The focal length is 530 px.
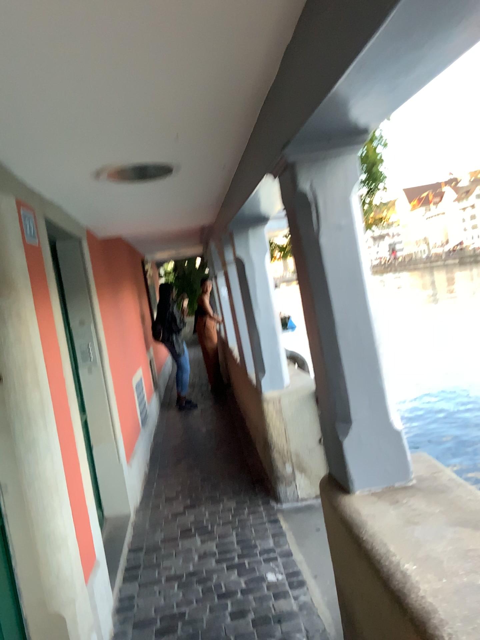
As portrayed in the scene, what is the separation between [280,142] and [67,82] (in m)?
0.64

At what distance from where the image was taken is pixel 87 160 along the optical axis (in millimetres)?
2137

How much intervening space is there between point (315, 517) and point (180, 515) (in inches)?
35.9

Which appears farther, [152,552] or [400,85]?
[152,552]

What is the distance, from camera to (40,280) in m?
2.20

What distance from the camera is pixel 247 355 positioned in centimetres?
425

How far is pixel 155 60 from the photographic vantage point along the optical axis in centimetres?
137

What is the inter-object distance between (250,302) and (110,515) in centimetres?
167

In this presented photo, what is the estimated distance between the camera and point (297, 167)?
175cm

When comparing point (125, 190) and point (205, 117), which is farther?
point (125, 190)

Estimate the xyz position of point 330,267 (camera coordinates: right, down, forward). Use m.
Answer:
(0.30, -0.15, 1.72)

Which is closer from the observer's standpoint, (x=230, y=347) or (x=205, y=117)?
(x=205, y=117)

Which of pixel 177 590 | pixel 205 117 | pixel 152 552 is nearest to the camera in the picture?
pixel 205 117

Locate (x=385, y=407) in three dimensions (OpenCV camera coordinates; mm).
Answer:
(479, 310, 1740)

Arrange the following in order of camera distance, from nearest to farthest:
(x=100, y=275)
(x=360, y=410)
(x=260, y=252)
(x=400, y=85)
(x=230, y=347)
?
(x=400, y=85) → (x=360, y=410) → (x=260, y=252) → (x=100, y=275) → (x=230, y=347)

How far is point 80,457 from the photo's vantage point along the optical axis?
2.41m

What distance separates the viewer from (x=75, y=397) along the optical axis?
8.03 feet

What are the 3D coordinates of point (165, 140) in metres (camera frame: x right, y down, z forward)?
(-0.29, -0.67, 2.06)

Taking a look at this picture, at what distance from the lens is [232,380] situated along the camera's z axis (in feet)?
15.0

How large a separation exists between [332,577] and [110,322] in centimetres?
261

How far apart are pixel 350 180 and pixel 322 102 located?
1.54 feet

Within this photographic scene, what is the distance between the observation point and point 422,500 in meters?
1.58

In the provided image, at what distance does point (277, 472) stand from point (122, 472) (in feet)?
3.58
